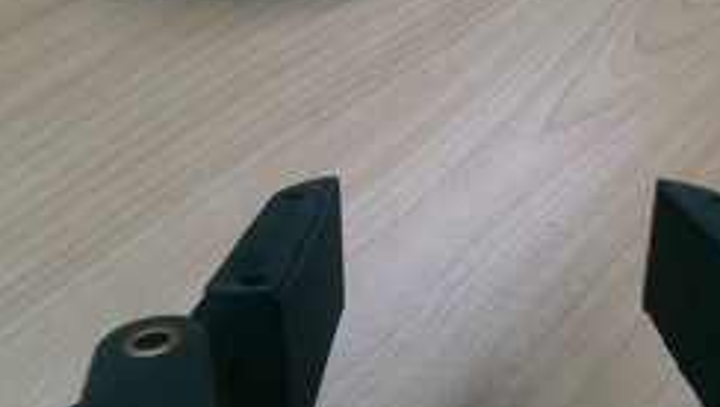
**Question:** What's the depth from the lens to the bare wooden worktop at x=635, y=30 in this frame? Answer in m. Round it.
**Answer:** Close to 0.20 metres.

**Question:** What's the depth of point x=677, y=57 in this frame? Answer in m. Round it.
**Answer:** Close to 0.19 metres.

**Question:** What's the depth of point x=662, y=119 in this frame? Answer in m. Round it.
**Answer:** Close to 0.17 metres.

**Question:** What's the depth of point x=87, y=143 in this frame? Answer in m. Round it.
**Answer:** Close to 0.19 metres.

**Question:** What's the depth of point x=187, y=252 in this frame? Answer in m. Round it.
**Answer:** Close to 0.16 metres.

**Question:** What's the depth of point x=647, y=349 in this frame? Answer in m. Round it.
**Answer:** Close to 0.13 metres.

